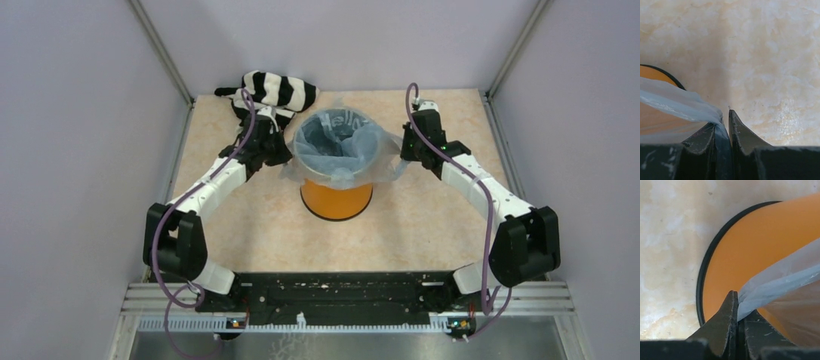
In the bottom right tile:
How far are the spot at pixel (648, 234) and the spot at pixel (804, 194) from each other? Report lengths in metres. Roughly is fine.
approx 0.21 m
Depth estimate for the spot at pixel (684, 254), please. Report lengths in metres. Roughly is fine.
Approximately 0.28 m.
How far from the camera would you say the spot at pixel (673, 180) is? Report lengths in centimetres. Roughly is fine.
Around 27 cm.
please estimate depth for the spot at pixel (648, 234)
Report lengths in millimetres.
The camera is 262 mm from the spot at pixel (648, 234).
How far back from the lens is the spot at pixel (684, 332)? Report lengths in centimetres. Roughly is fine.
About 29 cm.
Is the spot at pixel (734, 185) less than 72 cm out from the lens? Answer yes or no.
Yes
